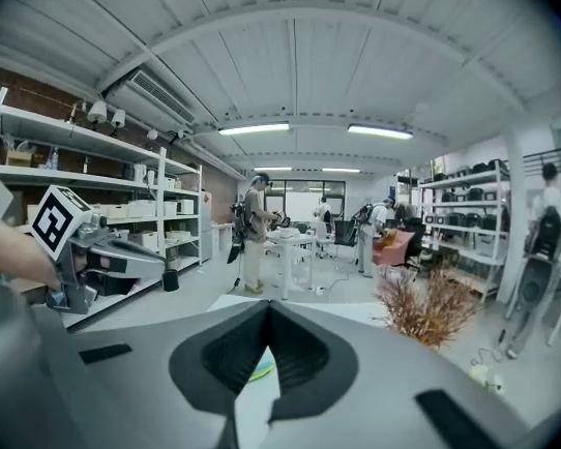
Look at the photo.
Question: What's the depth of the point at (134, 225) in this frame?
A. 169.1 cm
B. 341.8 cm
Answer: A

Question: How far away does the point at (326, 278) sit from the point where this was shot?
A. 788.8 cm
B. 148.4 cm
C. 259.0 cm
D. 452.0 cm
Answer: C

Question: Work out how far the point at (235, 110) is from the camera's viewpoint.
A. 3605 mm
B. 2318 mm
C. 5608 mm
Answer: B

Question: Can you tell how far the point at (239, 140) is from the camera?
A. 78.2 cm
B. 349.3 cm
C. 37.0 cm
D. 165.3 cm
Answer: B

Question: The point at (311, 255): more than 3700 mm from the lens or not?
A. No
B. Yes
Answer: A

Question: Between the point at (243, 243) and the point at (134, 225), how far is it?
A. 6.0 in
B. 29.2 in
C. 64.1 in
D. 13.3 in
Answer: C

